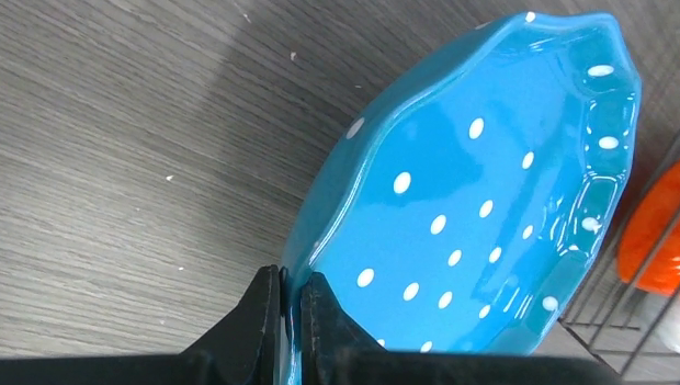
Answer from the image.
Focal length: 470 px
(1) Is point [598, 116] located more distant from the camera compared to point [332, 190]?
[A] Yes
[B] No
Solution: A
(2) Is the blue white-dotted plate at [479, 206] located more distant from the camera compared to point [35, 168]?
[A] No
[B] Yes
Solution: B
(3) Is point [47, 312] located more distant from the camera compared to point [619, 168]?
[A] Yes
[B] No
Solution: B
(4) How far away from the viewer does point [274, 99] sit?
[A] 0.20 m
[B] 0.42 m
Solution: A
